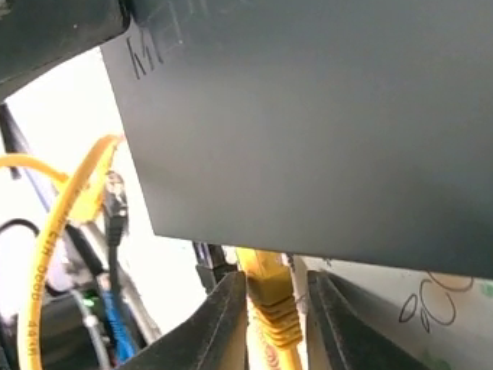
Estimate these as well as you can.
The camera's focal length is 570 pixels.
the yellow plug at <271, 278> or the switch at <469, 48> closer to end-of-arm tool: yellow plug
